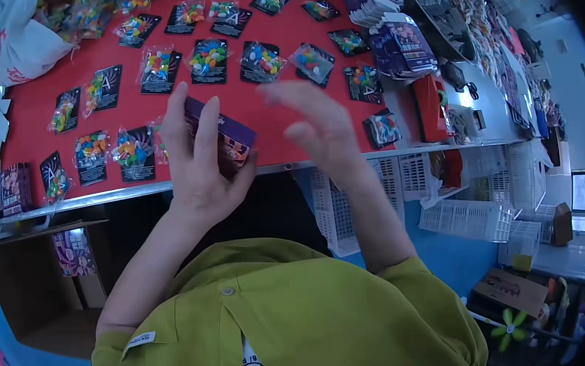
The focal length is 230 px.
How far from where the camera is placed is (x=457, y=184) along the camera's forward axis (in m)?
0.988

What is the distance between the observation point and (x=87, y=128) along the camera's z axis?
26.2cm

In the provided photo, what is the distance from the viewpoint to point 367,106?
418mm

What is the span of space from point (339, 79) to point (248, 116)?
0.196 meters

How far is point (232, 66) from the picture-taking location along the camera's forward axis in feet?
1.126

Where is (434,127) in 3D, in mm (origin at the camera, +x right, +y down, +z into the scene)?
(328, -127, 439)

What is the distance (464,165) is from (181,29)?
4.356ft

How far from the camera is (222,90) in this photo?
34.1 centimetres

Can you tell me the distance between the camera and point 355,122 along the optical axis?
412 mm

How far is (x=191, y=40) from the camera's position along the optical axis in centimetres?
32.2

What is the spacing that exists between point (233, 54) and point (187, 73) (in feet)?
0.280

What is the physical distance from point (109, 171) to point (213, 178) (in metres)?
0.234

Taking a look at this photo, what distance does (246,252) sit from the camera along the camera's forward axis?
33.1 cm

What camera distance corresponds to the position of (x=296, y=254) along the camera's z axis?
0.348m

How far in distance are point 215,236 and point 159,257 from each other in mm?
141

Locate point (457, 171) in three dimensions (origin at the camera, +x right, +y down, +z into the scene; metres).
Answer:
(0.885, -0.065, 0.981)

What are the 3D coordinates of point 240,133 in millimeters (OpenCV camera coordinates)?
(-46, -44, 199)
